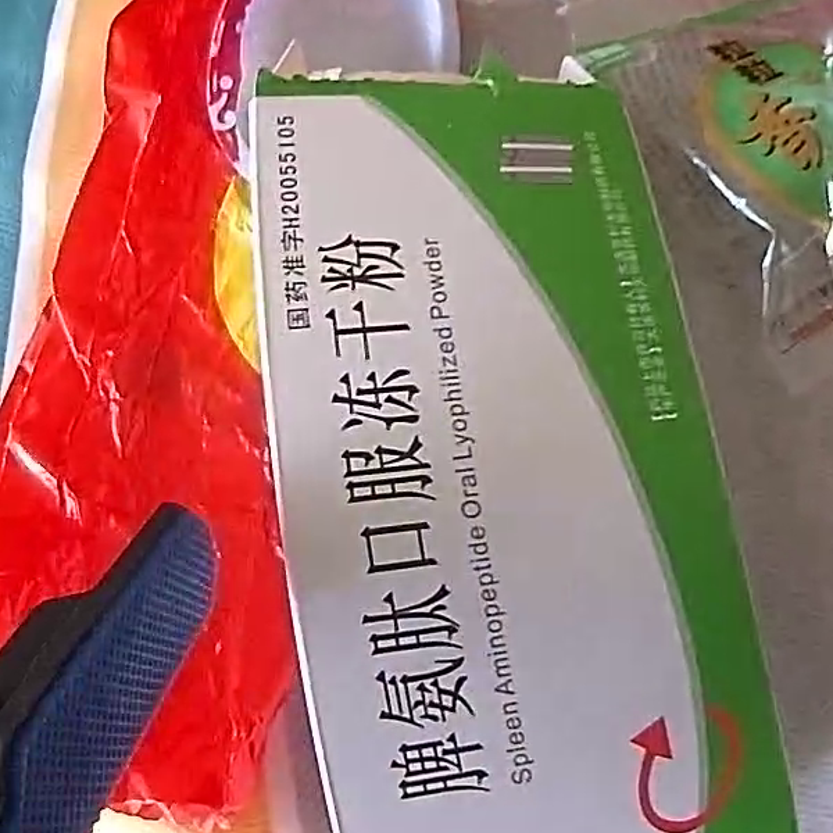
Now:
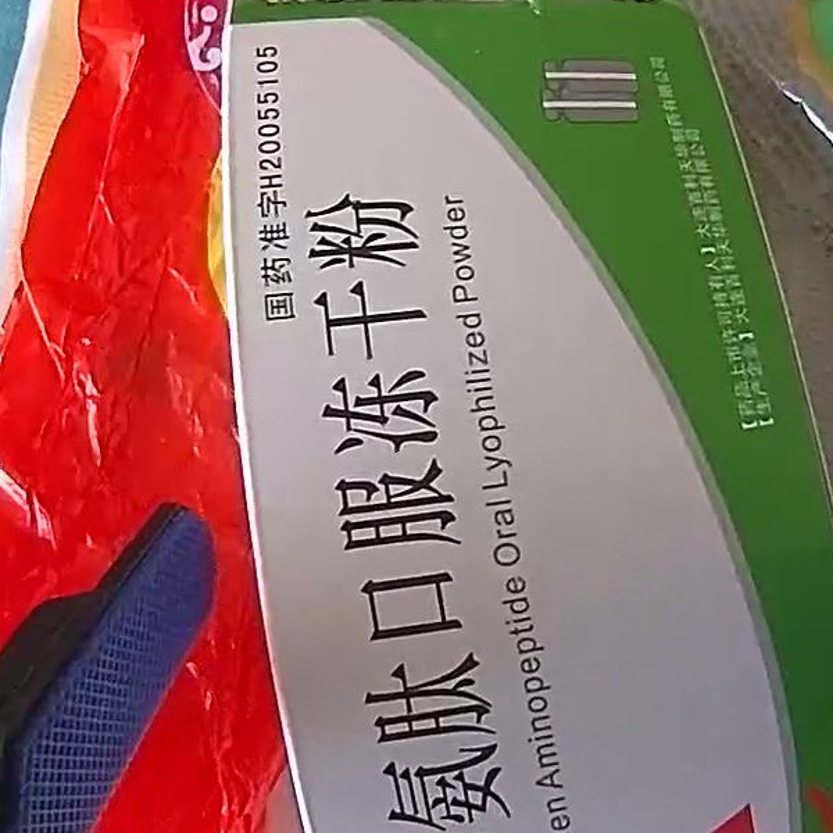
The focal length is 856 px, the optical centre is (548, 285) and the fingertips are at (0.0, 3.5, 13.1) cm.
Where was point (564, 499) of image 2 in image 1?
[516, 468]
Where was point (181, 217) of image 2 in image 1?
[190, 250]
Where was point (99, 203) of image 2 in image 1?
[120, 237]
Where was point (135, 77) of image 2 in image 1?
[152, 129]
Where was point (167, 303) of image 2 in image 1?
[179, 323]
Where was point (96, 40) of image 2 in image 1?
[118, 97]
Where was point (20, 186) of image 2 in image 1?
[41, 219]
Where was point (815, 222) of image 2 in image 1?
[720, 264]
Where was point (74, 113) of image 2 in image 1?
[98, 159]
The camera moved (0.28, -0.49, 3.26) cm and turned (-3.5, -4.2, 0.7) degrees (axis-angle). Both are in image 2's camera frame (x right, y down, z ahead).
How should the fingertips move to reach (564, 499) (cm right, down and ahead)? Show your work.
Match in image 1: (516, 468)
Lens distortion: small
Without the rotation = (516, 468) rotated by (3.5, 4.2, -0.7) degrees = (581, 414)
Shift in y = 414 − 499 = -85 px
Pixels from centre = 414 − 285 = 129 px
Depth = (focal length × move down − pixels from centre × move ahead) / shift = (856 × (-0.49) − 129 × 3.26) / (-85) = (-419.44 − 420.54) / (-85) = -839.98 / (-85) = 9.9 cm
Right of the camera = (x − centre x) × depth / focal length = (564 − 548) × 9.9 / 856 = 0.2 cm
Down from the camera = (y − centre y) × depth / focal length = (499 − 285) × 9.9 / 856 = 2.5 cm
Offset = (right, down, depth) − fingertips = (0.2, 2.5, 9.9) − (0.0, 3.5, 13.1) = (0.2, -1.0, -3.2) cm
Between the fingers? maybe
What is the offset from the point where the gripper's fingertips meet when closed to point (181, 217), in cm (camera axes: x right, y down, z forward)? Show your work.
Match in image 1: (190, 250)
Lens distortion: large, but it mostly cancels out here
Without the rotation = (190, 250) rotated by (3.5, 4.2, -0.7) degrees = (260, 203)
Shift in x = 260 − 181 = 79 px
Pixels from centre = 260 − 548 = -288 px
Depth = (focal length × move right − pixels from centre × move ahead) / shift = (856 × 0.28 − (-288) × 3.26) / 79 = (239.68 − (-938.88)) / 79 = 1178.56 / 79 = 14.9 cm
Right of the camera ≈ -6.9 cm
Down from the camera ≈ -1.3 cm
Offset = (right, down, depth) − fingertips = (-6.9, -1.3, 14.9) − (0.0, 3.5, 13.1) = (-6.9, -4.8, 1.8) cm
Between the fingers? no
